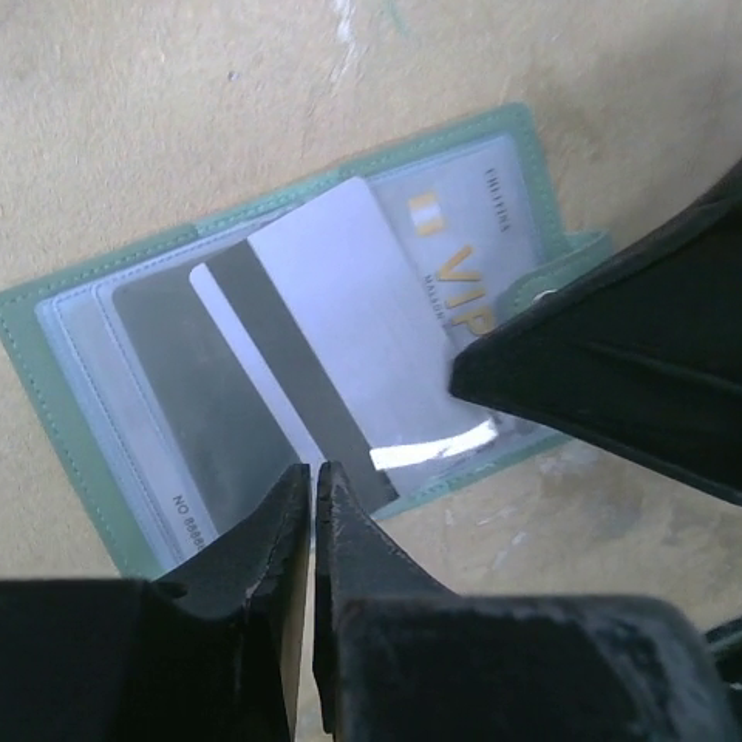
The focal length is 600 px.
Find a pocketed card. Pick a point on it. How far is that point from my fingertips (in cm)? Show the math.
Where the fingertips would meet: at (314, 477), depth ≈ 14.8 cm
Pocketed card: at (317, 302), depth ≈ 17.5 cm
Forward = object depth - fingertip depth = 17.5 - 14.8 = 2.7 cm
Right of the fingertips ≈ -0.1 cm
Down from the fingertips ≈ -4.6 cm
Straight-line distance = √(forward² + right² + down²) = √(2.7² + (-0.1)² + (-4.6)²) = 5.3 cm
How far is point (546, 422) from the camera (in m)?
0.156
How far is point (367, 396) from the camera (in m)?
0.183
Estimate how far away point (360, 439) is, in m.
0.184
